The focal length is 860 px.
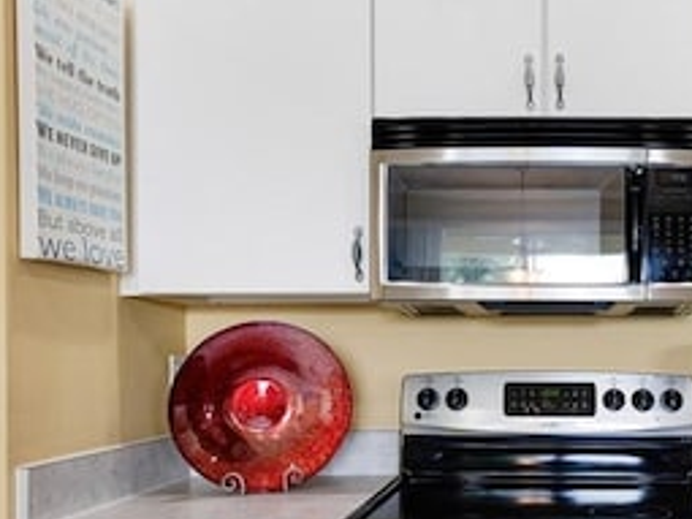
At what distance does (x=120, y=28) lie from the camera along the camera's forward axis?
6.74 feet

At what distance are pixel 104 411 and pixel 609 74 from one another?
1304 mm

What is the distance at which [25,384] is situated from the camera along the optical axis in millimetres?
1716

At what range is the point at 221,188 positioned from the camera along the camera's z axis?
2005 millimetres

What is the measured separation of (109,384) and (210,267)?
1.09 ft

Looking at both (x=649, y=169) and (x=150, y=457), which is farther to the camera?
(x=150, y=457)

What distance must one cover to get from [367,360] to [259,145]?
63 centimetres

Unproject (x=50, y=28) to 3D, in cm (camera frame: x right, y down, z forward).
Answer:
(-52, -41, 182)

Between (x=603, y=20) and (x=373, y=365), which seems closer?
(x=603, y=20)

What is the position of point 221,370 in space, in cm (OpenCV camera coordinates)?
(-28, 27, 211)

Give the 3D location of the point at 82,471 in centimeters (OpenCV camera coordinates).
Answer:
(-51, 43, 185)

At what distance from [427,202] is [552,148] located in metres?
0.29

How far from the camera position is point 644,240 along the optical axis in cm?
173

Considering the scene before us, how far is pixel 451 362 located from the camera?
7.29ft

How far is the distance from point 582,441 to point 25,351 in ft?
3.69

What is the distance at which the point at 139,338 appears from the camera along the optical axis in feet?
7.11

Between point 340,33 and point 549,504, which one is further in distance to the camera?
point 340,33

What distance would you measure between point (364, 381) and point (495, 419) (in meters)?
0.46

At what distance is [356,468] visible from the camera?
223 cm

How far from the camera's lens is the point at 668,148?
1738 mm

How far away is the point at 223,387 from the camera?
82.9 inches
